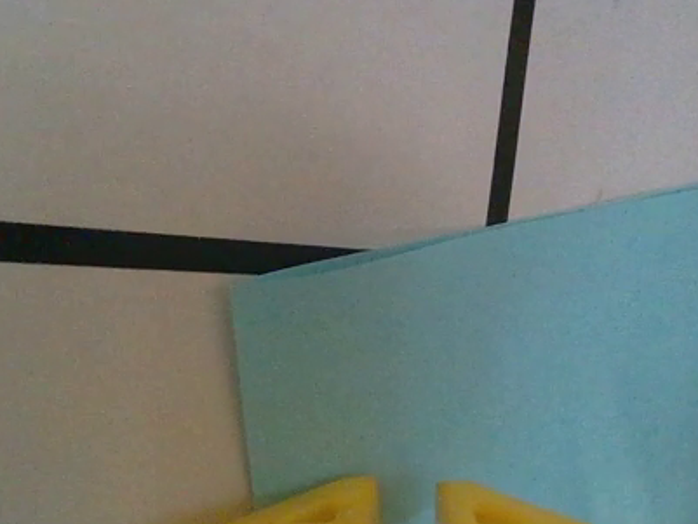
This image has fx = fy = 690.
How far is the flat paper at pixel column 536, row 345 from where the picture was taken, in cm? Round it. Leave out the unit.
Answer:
11
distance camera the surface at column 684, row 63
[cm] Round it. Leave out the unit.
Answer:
11
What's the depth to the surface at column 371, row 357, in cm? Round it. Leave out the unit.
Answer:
9
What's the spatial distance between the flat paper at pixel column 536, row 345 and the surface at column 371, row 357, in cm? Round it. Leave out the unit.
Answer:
3
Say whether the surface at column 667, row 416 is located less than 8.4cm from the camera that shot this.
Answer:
No.
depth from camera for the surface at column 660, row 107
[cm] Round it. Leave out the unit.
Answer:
11
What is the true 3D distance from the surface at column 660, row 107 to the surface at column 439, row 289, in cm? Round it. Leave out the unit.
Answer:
5
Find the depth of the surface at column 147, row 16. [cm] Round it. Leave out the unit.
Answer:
7
